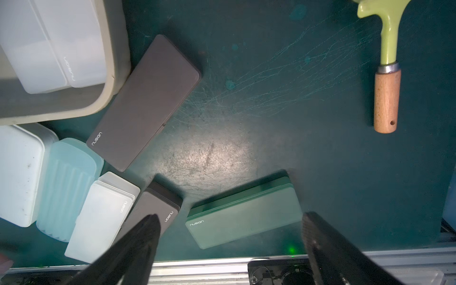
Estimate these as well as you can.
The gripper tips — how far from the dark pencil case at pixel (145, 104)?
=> 7.5 in away.
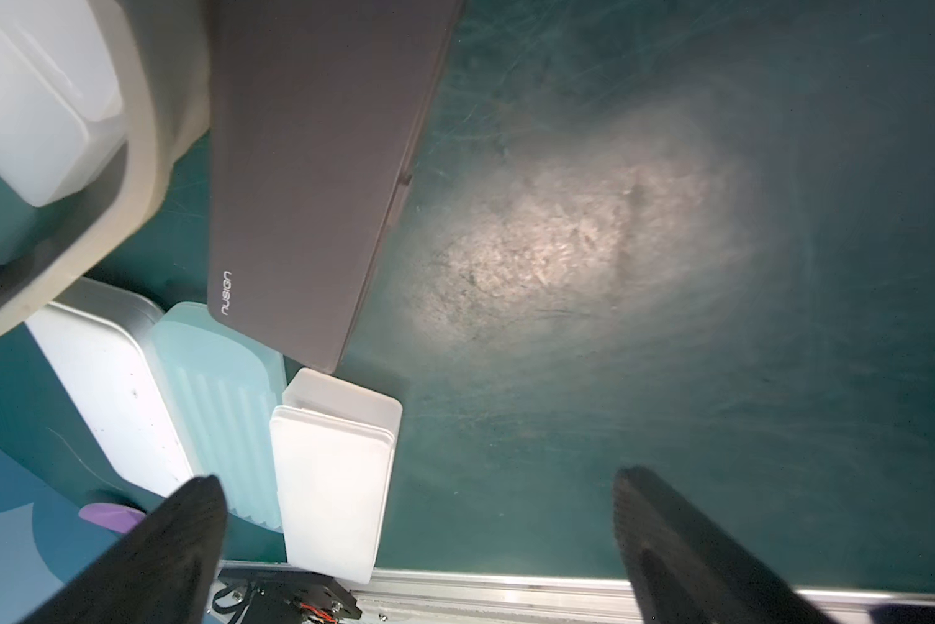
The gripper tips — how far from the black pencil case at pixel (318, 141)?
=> 4.1 in away.
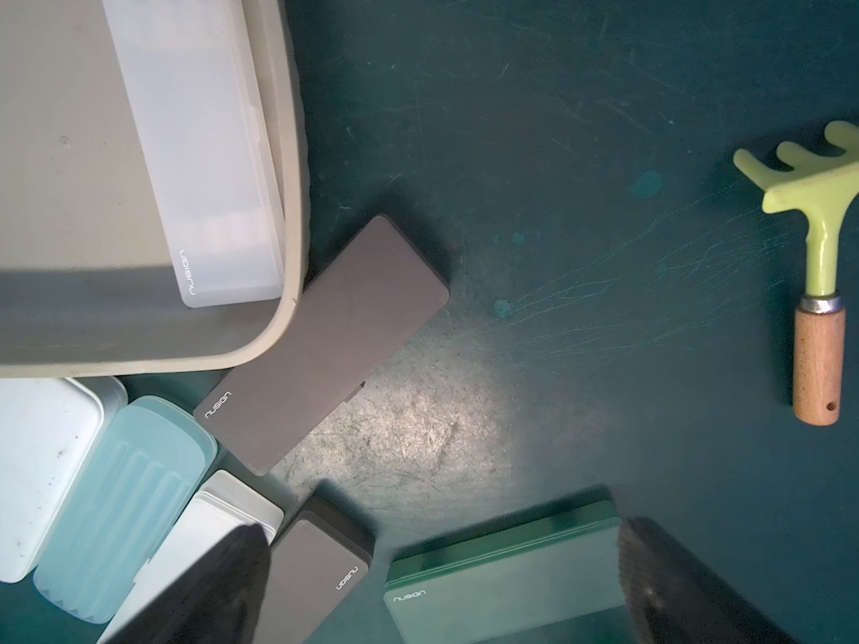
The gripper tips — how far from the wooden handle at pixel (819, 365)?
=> 11.7 in away.
